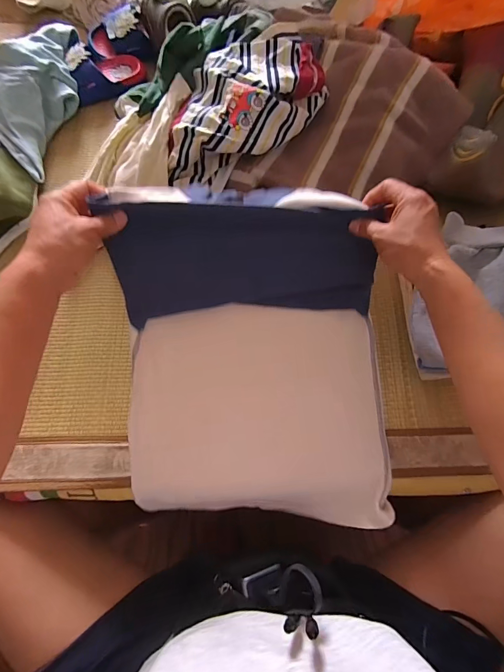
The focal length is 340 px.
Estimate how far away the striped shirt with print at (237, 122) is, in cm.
49.5
